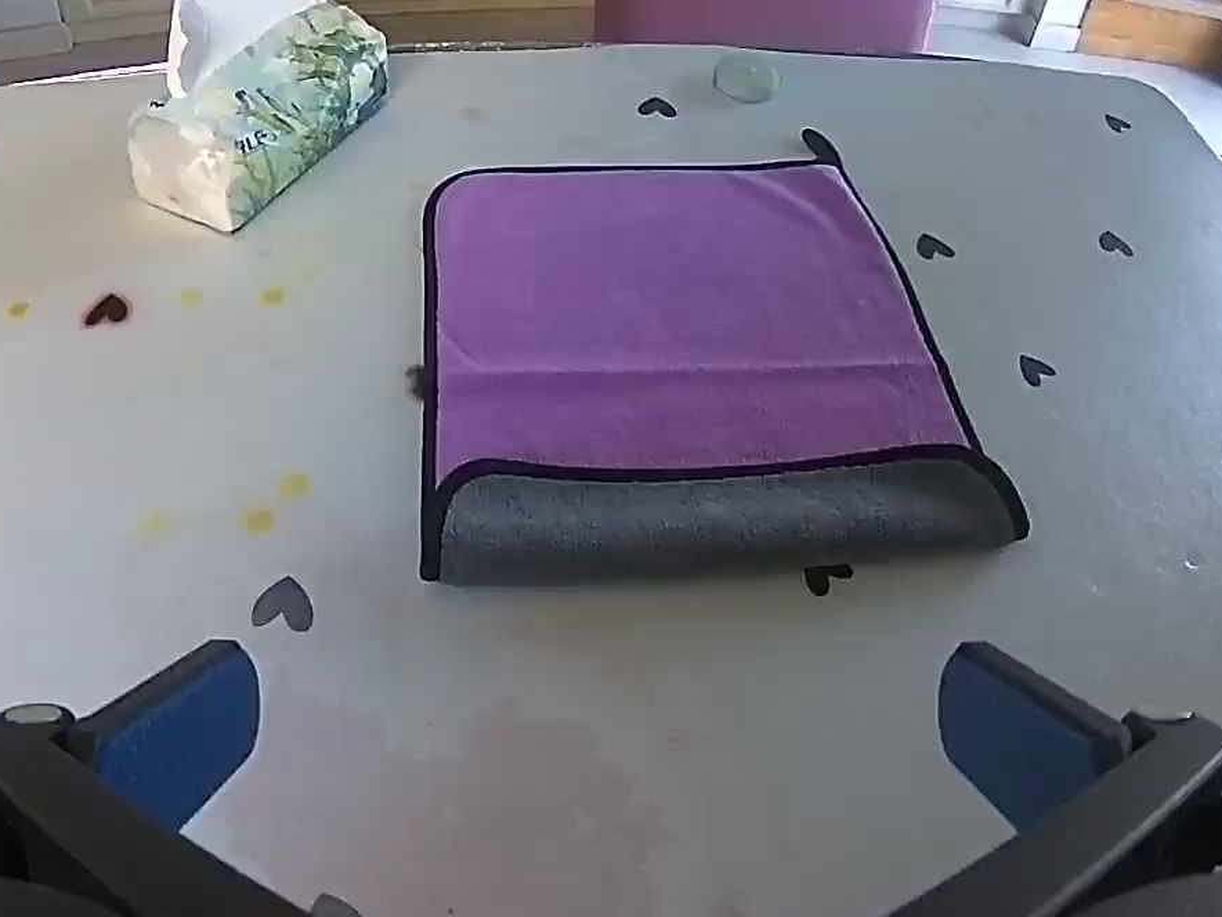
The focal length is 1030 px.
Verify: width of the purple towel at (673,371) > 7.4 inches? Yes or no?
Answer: yes
